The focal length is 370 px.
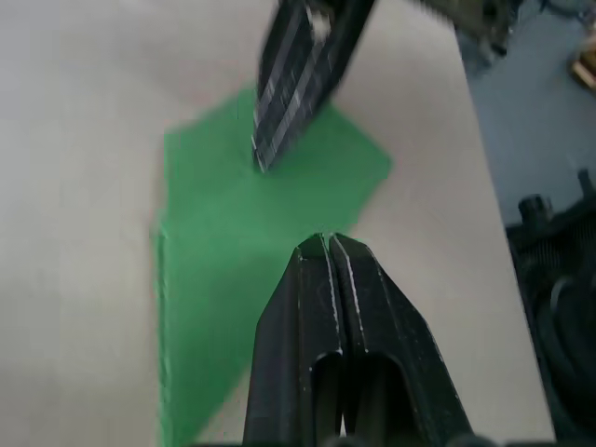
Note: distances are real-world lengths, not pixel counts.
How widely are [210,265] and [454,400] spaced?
8.2cm

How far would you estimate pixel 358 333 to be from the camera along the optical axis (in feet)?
0.20

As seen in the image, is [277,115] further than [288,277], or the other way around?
[277,115]

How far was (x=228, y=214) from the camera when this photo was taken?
0.424 ft

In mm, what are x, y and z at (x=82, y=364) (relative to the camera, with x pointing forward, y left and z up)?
(97, 57, -38)

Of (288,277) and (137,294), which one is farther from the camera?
(137,294)

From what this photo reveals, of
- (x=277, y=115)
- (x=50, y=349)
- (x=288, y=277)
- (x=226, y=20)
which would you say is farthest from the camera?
(x=226, y=20)

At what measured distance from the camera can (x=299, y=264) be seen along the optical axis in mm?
75

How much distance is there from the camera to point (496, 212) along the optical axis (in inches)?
7.43

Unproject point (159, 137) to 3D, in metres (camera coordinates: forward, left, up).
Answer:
(0.140, 0.052, 0.032)

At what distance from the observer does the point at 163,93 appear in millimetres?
153

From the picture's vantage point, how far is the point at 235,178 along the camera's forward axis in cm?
13.9

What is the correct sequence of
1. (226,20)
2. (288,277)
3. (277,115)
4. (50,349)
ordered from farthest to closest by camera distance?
(226,20)
(277,115)
(50,349)
(288,277)

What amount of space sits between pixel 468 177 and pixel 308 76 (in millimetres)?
118

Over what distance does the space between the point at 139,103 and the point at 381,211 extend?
10.9cm

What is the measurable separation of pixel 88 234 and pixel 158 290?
29mm

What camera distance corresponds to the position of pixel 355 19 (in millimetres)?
119

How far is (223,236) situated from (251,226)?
0.01 meters

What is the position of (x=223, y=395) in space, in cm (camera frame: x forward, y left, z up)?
(10.1, 2.0, -4.8)

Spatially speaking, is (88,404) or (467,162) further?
(467,162)

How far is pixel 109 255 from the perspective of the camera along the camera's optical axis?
0.11 m

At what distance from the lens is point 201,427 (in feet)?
0.32

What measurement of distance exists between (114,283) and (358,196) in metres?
0.10
